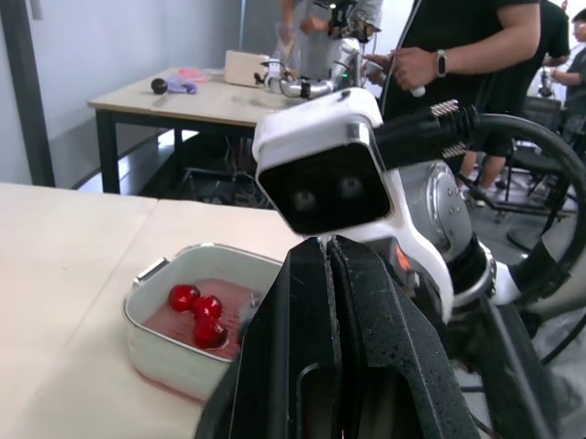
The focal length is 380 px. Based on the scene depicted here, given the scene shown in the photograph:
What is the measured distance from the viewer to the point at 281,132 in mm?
130

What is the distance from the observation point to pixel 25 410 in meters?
0.313

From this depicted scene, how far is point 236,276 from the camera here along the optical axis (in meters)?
0.458

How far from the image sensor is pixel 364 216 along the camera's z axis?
14.4 cm

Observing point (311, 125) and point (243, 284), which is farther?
point (243, 284)

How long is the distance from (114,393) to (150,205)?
400 mm

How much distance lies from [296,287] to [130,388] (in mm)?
340

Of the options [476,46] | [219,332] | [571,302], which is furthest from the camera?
[476,46]

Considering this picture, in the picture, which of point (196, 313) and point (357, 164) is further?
point (196, 313)

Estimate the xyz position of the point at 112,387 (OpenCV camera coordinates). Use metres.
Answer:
(-0.162, 0.151, 0.340)

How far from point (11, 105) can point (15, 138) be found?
0.086m

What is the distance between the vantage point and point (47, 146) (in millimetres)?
1114

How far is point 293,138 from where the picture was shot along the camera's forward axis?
12.7 cm

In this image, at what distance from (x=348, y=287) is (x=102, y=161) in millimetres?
1321

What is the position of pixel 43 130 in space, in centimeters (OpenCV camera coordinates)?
(-71.9, -25.8, 108.7)

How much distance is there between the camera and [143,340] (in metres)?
0.322

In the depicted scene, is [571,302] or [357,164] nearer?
[357,164]

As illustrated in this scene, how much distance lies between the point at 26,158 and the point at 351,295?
4.187 feet

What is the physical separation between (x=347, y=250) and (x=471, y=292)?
0.213m

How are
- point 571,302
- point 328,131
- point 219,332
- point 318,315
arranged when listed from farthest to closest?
1. point 219,332
2. point 571,302
3. point 328,131
4. point 318,315

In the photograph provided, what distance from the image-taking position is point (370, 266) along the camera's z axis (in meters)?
0.076

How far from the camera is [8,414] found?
12.12 inches

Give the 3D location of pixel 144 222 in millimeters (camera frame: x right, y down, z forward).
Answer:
(-241, 6, 622)
